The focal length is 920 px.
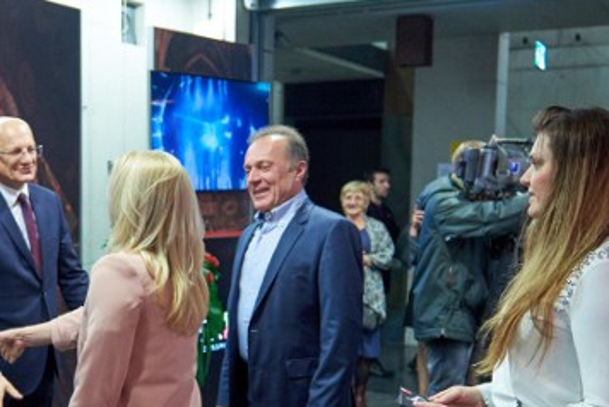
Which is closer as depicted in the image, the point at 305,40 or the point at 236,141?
the point at 236,141

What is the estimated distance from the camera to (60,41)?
5.09 meters

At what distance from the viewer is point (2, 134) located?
10.8ft

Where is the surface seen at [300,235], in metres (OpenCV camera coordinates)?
(-0.02, 0.10, 2.90)

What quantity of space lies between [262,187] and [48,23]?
2545mm

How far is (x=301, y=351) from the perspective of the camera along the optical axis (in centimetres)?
286

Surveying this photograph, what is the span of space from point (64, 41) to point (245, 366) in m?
2.80

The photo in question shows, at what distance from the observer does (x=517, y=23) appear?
9.55 meters

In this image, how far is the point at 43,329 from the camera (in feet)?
10.1

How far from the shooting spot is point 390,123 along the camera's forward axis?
39.9 ft

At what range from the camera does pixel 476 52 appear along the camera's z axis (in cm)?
1029

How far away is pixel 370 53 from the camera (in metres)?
13.1

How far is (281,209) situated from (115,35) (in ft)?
12.3

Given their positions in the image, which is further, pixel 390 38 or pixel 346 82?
pixel 346 82

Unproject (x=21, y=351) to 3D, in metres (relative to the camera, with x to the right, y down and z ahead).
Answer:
(-0.98, 0.51, 3.09)

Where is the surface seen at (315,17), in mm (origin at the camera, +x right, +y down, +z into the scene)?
(71, -1669, 8762)

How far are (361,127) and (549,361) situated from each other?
42.3 feet

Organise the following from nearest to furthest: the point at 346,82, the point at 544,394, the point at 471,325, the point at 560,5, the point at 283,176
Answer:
the point at 544,394 < the point at 283,176 < the point at 471,325 < the point at 560,5 < the point at 346,82

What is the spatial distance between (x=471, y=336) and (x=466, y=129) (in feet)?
19.3

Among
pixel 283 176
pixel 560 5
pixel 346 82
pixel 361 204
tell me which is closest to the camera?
pixel 283 176

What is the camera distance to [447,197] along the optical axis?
15.2 feet

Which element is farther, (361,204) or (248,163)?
(361,204)

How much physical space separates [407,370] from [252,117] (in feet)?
9.97
